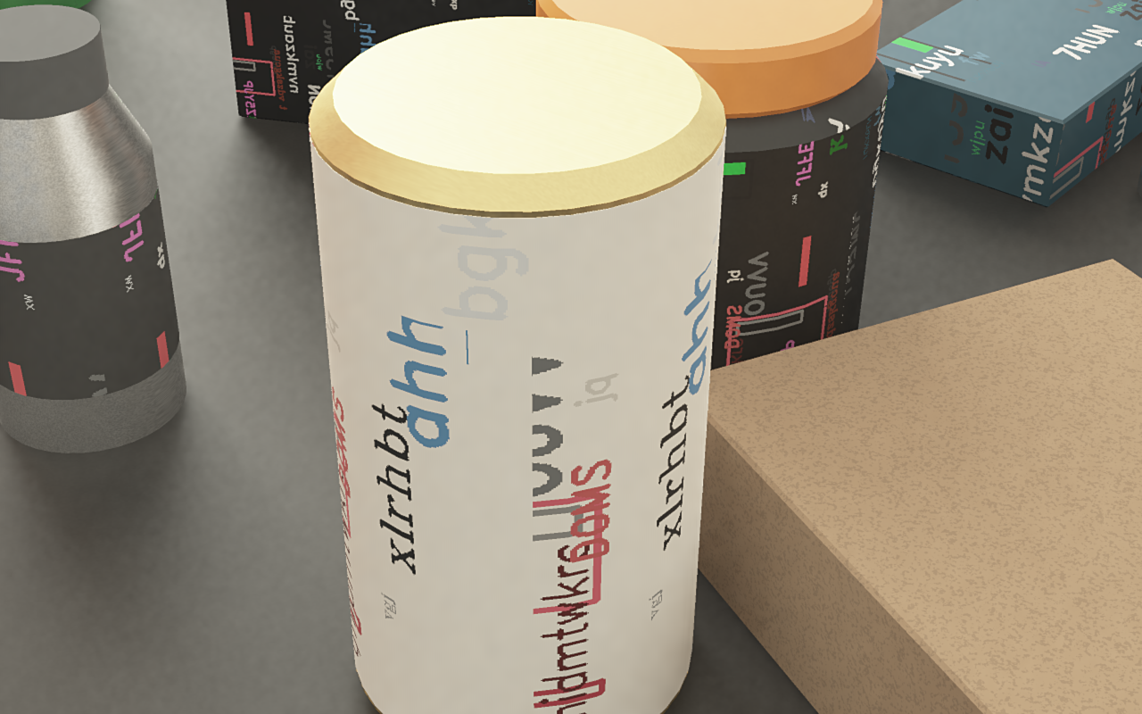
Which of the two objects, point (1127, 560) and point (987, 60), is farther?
point (987, 60)

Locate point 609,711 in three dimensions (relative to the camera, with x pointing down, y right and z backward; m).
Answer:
(0.064, 0.007, -0.303)

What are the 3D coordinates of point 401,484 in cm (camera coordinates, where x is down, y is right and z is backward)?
(2.1, -2.8, -27.7)

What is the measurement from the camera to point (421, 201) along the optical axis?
9.61 inches

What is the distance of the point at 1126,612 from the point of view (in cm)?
28.8

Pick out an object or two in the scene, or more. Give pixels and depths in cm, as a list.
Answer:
- can (519, 361): 25.6 cm

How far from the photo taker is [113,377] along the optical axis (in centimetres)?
38.1

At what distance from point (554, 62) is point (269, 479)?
14.5cm

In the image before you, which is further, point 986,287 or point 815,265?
point 986,287

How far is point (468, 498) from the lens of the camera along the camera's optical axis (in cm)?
27.2

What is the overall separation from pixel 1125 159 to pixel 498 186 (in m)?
0.33

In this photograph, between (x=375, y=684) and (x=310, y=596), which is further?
(x=310, y=596)

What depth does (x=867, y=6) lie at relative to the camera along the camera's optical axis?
35.5cm

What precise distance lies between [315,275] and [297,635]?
14.0 centimetres

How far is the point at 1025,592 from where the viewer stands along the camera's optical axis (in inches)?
11.50

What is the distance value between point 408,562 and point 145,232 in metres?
0.13

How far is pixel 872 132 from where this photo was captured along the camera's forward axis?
1.187 feet

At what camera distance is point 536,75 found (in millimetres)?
271
